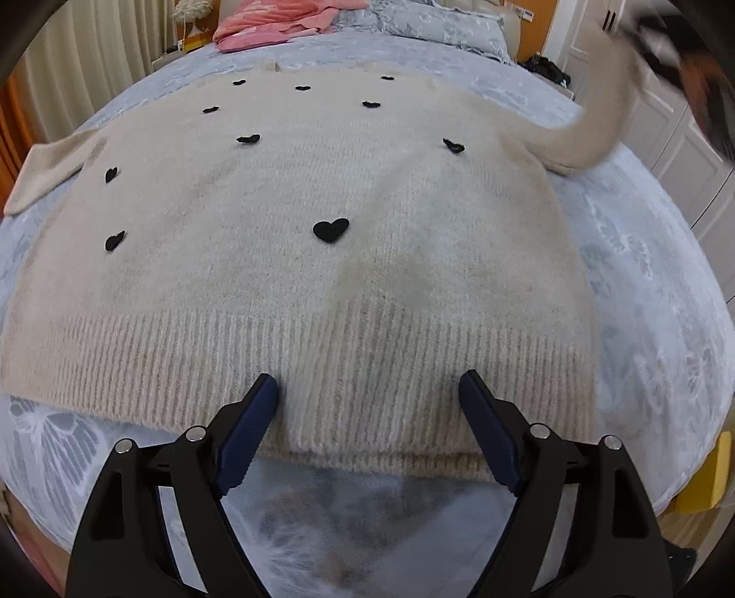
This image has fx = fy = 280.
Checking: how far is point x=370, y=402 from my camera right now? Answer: about 9.8 cm
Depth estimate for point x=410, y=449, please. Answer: about 9.4 cm
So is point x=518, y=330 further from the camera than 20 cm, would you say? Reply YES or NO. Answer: NO
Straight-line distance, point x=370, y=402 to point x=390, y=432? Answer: about 1.4 cm
